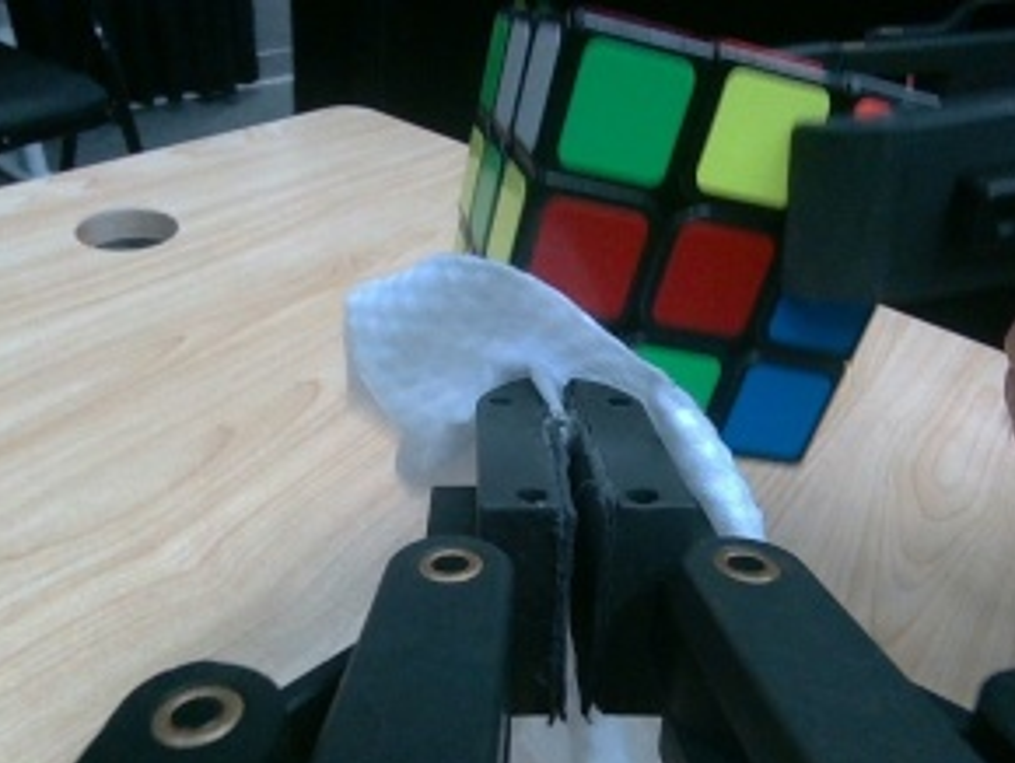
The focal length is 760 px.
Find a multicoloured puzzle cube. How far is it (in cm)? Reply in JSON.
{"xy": [628, 148], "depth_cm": 9.5}
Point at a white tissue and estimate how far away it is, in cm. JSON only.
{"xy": [460, 327], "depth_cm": 9.4}
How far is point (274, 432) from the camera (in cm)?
28.5
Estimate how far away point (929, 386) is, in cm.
36.4
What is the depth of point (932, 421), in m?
0.340
